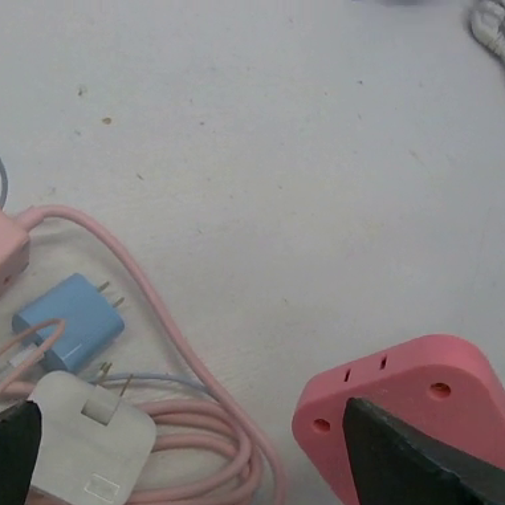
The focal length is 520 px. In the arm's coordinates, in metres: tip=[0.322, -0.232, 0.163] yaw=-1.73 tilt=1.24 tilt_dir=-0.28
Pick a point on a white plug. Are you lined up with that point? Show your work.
White plug: at (97, 444)
Going straight down, the gripper lands at: (116, 455)
Offset right in the image ≈ -0.010 m
Offset up in the image ≈ 0.004 m
Image right, in the arm's axes = (cos(yaw), sin(yaw)) = (cos(-1.73), sin(-1.73)) = (-0.159, -0.987)
Image up, in the arm's axes = (-sin(yaw), cos(yaw)) = (0.987, -0.159)
Move = offset right × image right + offset up × image up = -0.010 × (-0.159, -0.987) + 0.004 × (0.987, -0.159) = (0.006, 0.009) m
Goal = tip + move = (0.322, -0.232) + (0.006, 0.009) = (0.328, -0.223) m
Length of the move = √(0.006² + 0.009²) = 0.011 m
Lined up (within 0.02 m)? 0.011 < 0.02, so yes
